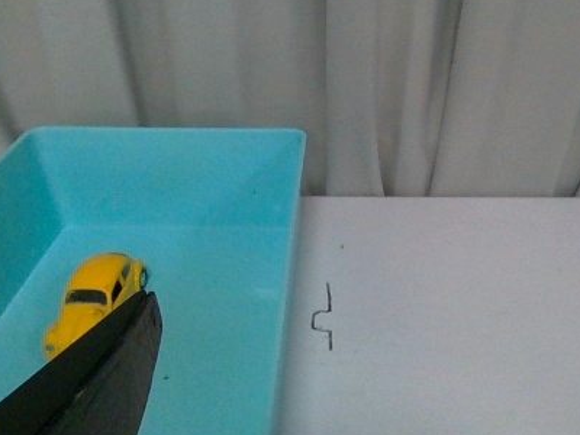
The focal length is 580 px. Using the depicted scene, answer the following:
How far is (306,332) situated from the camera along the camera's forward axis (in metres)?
0.449

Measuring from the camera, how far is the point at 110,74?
51.3 cm

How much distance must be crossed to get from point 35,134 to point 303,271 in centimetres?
25.9

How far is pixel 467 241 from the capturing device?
531 mm

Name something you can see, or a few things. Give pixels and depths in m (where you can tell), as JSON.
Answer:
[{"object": "yellow beetle toy", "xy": [94, 296], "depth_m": 0.430}, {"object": "turquoise bin", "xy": [282, 253]}]

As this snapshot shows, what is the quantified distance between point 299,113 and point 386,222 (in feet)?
0.438

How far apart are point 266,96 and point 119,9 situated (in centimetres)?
14.5

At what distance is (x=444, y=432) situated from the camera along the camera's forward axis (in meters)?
0.377

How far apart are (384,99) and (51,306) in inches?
13.08

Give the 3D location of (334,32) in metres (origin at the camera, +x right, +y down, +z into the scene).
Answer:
(0.037, -0.155, 0.475)

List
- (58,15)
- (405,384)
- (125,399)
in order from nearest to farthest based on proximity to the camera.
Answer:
1. (125,399)
2. (405,384)
3. (58,15)

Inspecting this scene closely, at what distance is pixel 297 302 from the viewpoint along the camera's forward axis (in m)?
0.475

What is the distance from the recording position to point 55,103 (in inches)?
21.32

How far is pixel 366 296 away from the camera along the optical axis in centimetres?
47.8

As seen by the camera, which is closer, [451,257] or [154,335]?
[154,335]

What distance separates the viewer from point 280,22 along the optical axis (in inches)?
19.14

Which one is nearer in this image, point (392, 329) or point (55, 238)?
point (392, 329)

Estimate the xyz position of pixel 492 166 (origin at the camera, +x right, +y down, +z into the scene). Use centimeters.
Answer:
(20.1, -5.1, 56.2)
